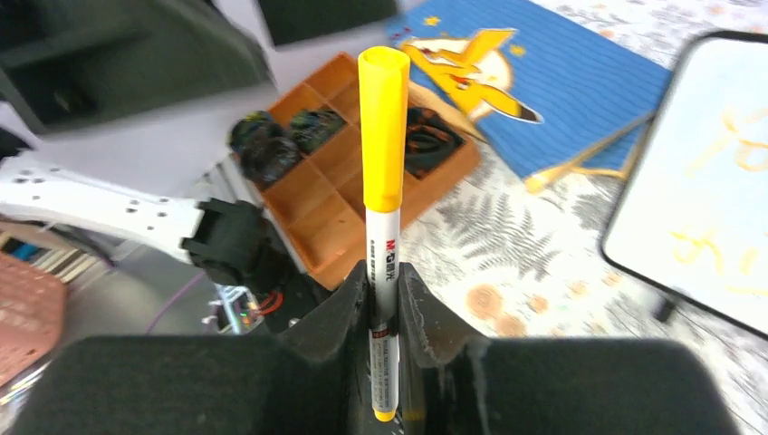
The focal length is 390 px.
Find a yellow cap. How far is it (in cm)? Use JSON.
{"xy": [382, 62], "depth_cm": 9.0}
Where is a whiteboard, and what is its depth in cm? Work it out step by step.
Location: (686, 235)
Opposite edges: (685, 54), (685, 295)
Apparent span = 295 − 54 = 241 px
True span ≈ 20.1 cm
Distance = focal length × true span ÷ apparent span = 390 × 20.1 ÷ 241 = 32.5 cm
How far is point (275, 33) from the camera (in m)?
0.201
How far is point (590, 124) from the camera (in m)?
0.470
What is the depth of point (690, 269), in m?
0.333
